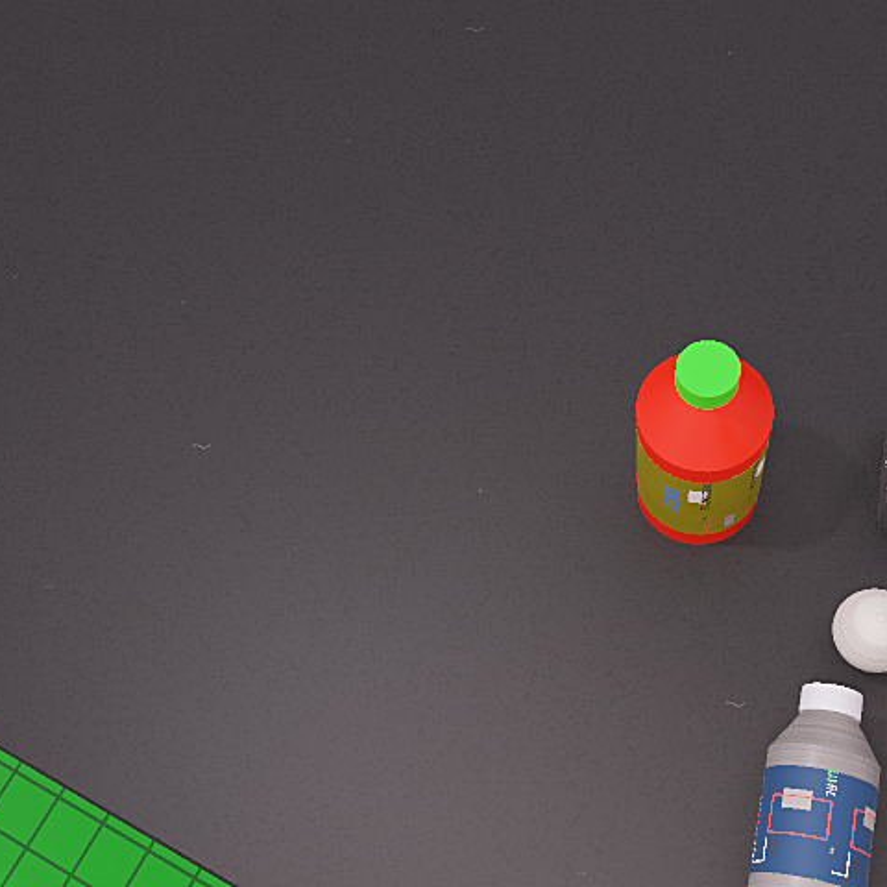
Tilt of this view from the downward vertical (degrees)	26°
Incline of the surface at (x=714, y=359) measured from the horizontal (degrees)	0°
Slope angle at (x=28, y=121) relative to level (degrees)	0°
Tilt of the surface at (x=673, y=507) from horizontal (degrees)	90°
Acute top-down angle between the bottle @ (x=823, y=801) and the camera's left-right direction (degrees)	76°
